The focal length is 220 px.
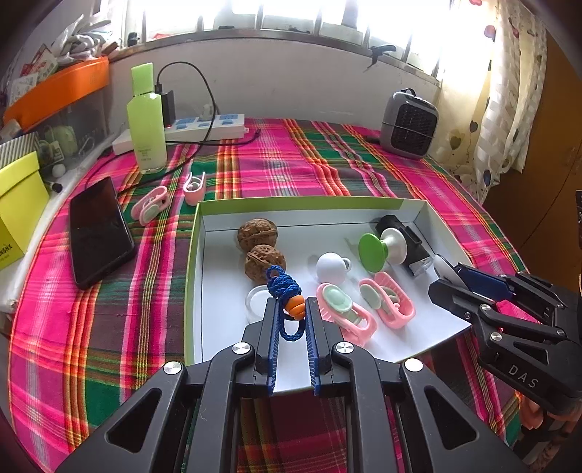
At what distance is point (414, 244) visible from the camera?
18.7 cm

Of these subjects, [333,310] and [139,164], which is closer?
[333,310]

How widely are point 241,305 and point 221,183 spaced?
0.511 feet

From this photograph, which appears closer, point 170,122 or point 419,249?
point 419,249

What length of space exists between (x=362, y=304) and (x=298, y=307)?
76 millimetres

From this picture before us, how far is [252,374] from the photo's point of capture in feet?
0.231

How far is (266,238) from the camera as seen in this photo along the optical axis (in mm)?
171

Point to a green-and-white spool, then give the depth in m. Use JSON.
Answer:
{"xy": [371, 251], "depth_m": 0.178}

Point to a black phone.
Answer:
(96, 229)

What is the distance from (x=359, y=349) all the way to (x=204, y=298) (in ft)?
0.387

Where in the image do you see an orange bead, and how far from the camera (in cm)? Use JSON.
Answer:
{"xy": [296, 308], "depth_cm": 11.5}

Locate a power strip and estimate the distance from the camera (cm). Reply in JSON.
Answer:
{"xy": [204, 126], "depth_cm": 31.9}

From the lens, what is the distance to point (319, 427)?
10.6cm

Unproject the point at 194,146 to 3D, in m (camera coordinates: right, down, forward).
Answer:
(-0.157, -0.165, 0.315)

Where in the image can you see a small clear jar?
[256,302]

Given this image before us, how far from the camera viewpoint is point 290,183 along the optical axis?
26.5 centimetres

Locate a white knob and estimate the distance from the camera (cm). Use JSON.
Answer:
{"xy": [330, 267], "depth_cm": 16.2}

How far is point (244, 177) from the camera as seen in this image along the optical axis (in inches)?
10.33

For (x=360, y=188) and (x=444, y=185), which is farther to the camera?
(x=444, y=185)

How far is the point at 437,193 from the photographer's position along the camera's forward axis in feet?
1.051

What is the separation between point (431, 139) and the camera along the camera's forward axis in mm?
357

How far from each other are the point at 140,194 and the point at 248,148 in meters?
0.171

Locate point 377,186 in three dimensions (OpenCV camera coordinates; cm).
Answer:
(12.3, -8.7, 29.4)
